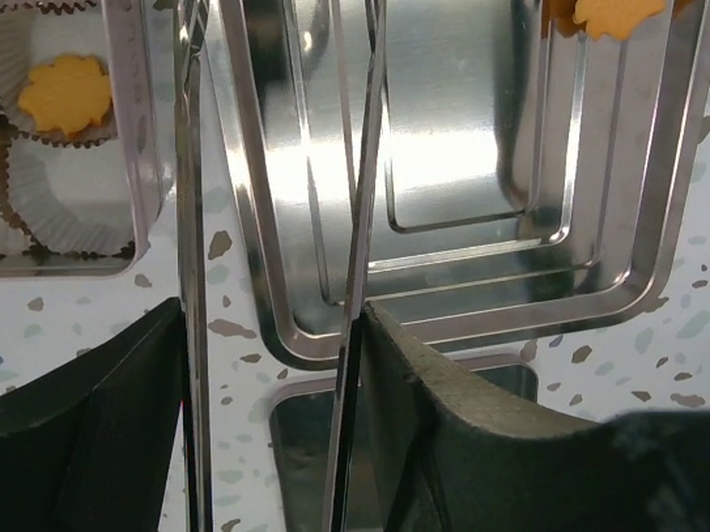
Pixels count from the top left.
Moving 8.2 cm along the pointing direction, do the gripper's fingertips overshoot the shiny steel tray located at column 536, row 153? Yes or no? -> no
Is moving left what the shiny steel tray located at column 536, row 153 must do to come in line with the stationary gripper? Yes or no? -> yes
